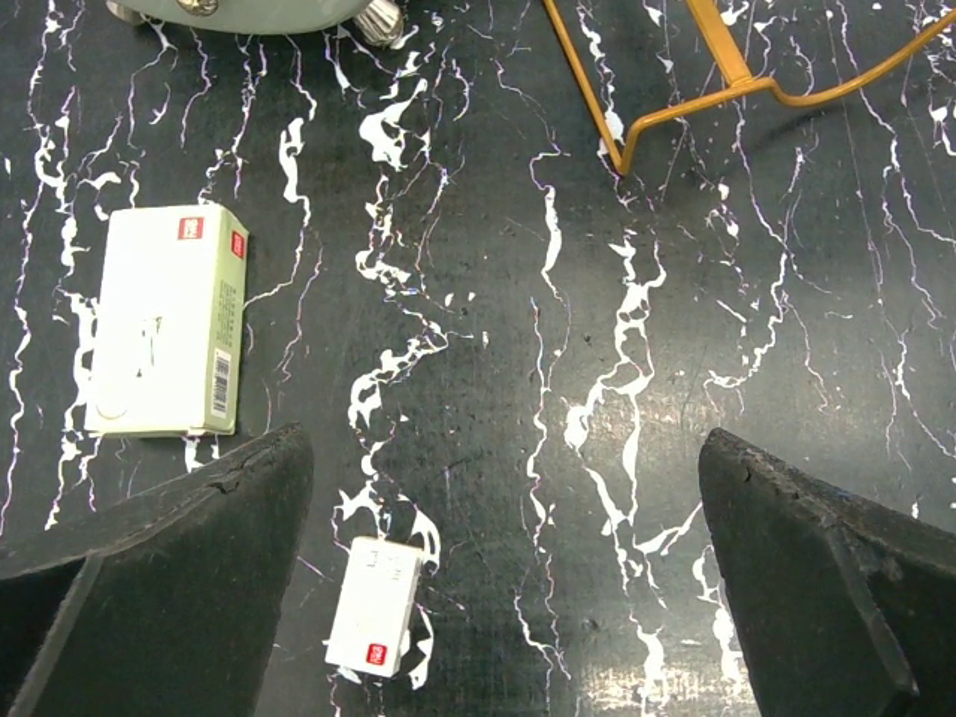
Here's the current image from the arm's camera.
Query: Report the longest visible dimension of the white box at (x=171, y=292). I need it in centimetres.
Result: About 11.1 cm
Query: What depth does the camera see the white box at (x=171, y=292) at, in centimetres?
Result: About 30.5 cm
